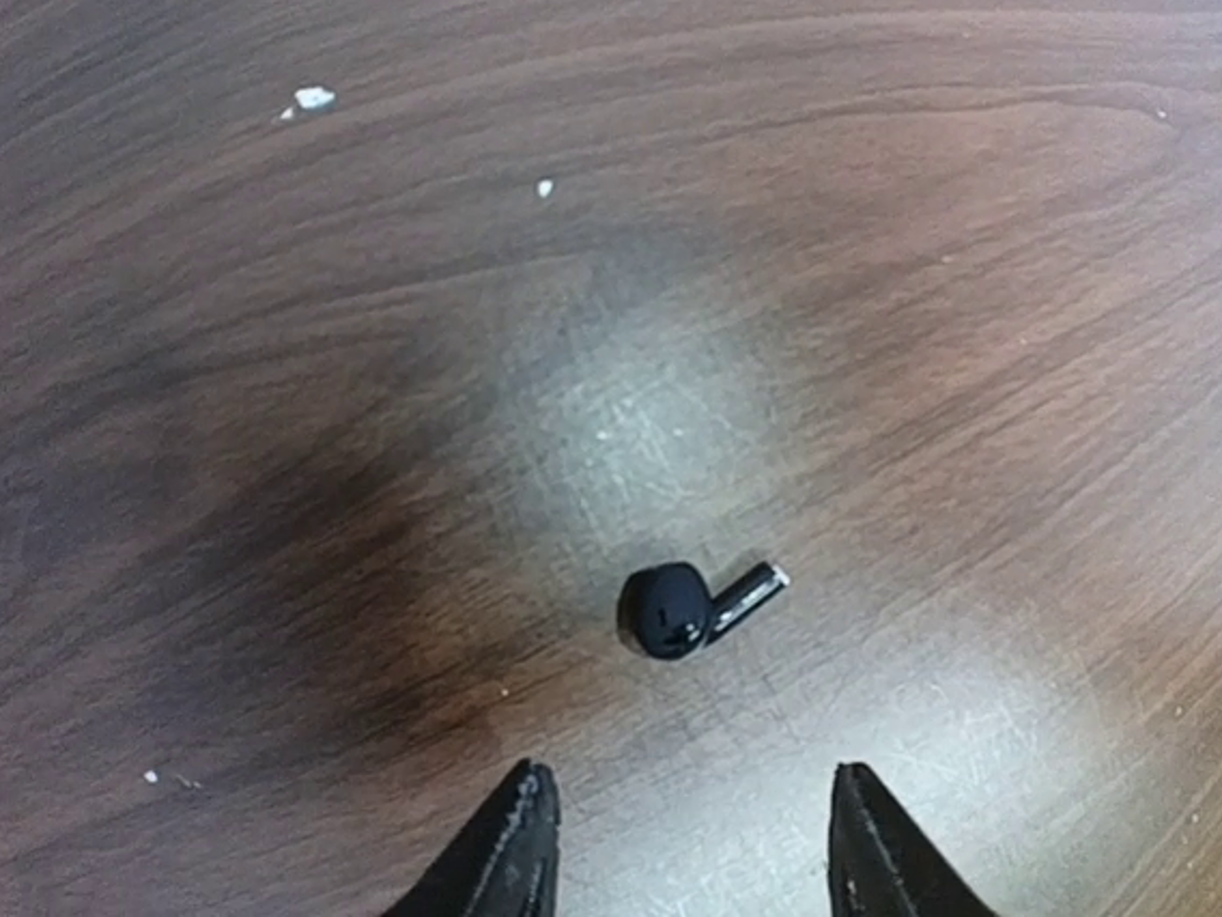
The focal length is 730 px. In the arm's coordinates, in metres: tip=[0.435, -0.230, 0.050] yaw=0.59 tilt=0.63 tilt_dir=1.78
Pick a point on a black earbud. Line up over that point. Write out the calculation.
Black earbud: at (670, 614)
Going straight down, the gripper lands at: (639, 728)
Offset right in the picture: about 0.004 m
Offset up in the picture: about 0.024 m
Picture right, in the arm's axes = (cos(yaw), sin(yaw)) = (cos(0.59), sin(0.59)) = (0.831, 0.556)
Picture up, in the arm's axes = (-sin(yaw), cos(yaw)) = (-0.556, 0.831)
Move = offset right * picture right + offset up * picture up = 0.004 * (0.831, 0.556) + 0.024 * (-0.556, 0.831) = (-0.010, 0.022) m
Target = tip + move = (0.435, -0.230) + (-0.010, 0.022) = (0.425, -0.208) m
Length of the move = sqrt((-0.010)^2 + 0.022^2) = 0.024 m
Lined up already (within 0.02 m)? 0.024 >= 0.02, so no
